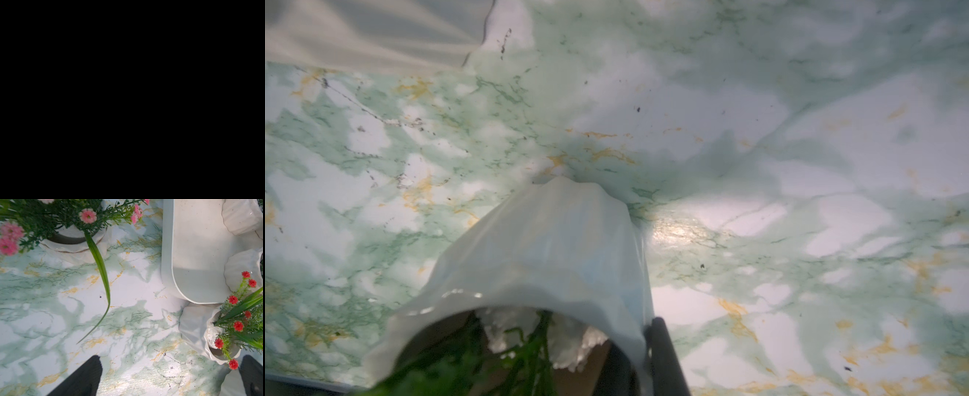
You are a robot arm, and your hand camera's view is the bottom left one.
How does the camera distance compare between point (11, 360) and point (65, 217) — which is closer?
point (65, 217)

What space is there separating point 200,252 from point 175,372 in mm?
229

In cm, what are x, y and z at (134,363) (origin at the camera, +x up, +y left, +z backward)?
(-10.4, -0.9, -26.6)

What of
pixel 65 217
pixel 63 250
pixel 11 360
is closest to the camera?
pixel 65 217

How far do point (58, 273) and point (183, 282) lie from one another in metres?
0.209

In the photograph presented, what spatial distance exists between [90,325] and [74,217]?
158 mm

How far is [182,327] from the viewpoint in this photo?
0.257 m

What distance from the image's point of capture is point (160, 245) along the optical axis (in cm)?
26.6

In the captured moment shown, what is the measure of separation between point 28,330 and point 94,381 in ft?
0.601

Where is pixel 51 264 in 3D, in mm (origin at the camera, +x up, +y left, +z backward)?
(48, 112, -245)

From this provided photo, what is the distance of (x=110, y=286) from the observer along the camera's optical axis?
0.842ft

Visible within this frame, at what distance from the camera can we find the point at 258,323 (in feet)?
0.465

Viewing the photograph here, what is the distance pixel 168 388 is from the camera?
0.904 ft

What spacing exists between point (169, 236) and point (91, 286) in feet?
0.472

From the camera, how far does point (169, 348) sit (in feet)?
0.899

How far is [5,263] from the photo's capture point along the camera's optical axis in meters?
0.239

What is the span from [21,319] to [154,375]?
21.6cm

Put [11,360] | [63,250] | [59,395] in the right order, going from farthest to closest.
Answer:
[11,360]
[63,250]
[59,395]

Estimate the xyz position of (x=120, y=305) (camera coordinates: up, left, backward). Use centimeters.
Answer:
(-1.2, 1.5, -26.0)

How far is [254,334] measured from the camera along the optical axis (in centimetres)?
14.4

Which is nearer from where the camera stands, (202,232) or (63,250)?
(63,250)

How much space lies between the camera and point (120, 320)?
26.0cm

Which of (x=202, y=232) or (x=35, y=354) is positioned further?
(x=202, y=232)
